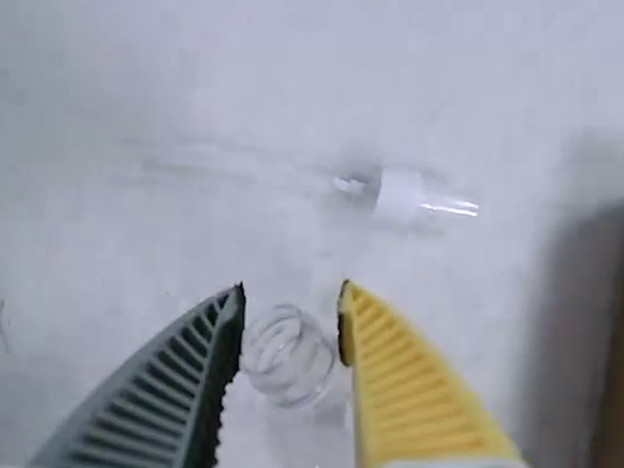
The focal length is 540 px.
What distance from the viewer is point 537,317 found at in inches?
9.21

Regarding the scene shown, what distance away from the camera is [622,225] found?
0.236 metres

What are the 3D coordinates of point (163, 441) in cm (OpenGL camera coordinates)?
(-2.4, -3.3, -8.6)

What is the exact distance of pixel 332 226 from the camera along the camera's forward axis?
0.230m

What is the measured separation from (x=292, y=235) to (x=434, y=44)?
10.2cm

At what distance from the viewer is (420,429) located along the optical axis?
0.296ft

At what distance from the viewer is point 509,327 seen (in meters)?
0.233

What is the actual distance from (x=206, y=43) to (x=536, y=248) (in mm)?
166

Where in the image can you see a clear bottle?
(291, 354)

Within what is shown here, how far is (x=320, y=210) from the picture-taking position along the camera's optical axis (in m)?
0.229

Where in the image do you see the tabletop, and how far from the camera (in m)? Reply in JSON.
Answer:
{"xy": [93, 78], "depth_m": 0.223}

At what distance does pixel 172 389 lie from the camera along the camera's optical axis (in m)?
0.098

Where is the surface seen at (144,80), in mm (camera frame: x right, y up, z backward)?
(-71, 65, -225)

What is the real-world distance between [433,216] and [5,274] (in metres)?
0.183

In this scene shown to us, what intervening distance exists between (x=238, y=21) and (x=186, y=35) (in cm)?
2.3

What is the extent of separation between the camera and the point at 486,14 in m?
0.232
